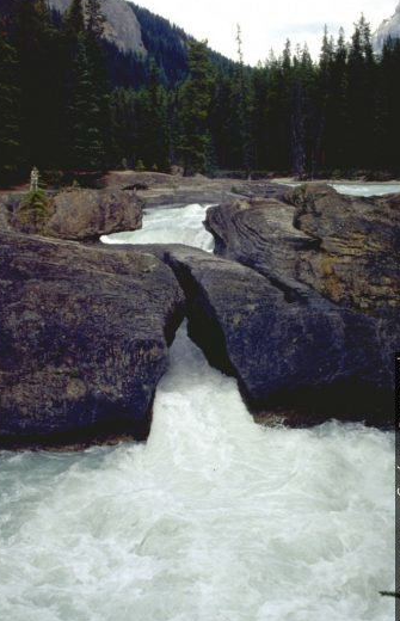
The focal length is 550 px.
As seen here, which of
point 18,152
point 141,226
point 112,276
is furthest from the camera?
point 18,152

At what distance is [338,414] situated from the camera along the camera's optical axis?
11.8m

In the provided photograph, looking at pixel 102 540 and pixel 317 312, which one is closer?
pixel 102 540

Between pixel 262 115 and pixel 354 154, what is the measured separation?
17248 mm

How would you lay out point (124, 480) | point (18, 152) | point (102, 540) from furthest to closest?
point (18, 152)
point (124, 480)
point (102, 540)

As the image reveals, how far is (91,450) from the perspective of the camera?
34.2 feet

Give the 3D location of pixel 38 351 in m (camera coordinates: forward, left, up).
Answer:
(10.50, 3.06, -0.78)

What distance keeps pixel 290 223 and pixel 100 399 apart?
6317 millimetres

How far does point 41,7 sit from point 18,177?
16.1 metres

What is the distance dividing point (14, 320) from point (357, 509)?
270 inches

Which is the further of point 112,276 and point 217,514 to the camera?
point 112,276

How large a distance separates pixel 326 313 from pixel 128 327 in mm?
4171

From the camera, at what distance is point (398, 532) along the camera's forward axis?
8099mm

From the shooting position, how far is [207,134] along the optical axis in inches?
2500

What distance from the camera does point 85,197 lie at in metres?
20.2

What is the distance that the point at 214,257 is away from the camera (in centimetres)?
1332

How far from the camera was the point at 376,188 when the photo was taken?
154ft

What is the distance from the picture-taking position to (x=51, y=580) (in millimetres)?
7019

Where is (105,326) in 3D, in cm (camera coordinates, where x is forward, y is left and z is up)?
(1084, 185, -31)

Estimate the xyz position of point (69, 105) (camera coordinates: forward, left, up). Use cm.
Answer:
(3668, 870, 1369)

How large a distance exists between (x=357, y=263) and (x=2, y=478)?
833cm

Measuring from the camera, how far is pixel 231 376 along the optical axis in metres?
12.2
